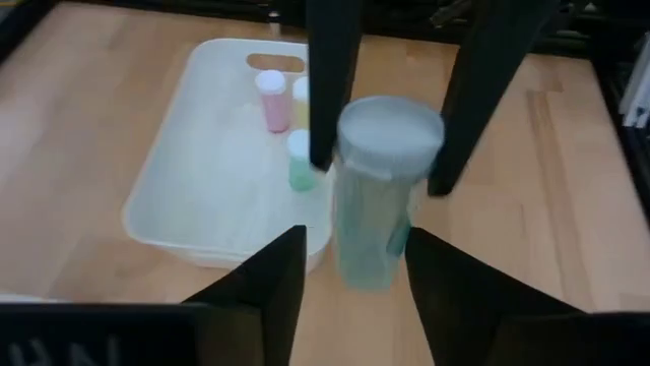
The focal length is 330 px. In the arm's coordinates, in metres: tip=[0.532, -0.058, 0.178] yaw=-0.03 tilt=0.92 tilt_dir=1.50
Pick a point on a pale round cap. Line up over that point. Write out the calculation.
Pale round cap: pixel (391, 131)
Spot straight below the gripper: (358, 243)
Offset right in the picture ≈ 0.004 m
Offset up in the picture ≈ 0.012 m
Picture right, in the arm's axes = (cos(yaw), sin(yaw)) = (cos(-0.03), sin(-0.03)) = (1.000, -0.030)
Picture up, in the arm's axes = (-sin(yaw), cos(yaw)) = (0.030, 1.000)
Move = offset right · picture right + offset up · picture up = 0.004 · (1.000, -0.030) + 0.012 · (0.030, 1.000) = (0.004, 0.012) m
Goal = tip + move = (0.532, -0.058) + (0.004, 0.012) = (0.536, -0.046) m
Distance to move = √(0.004² + 0.012²) = 0.013 m
Lined up to begin with (within 0.02 m)? 0.013 < 0.02, so yes
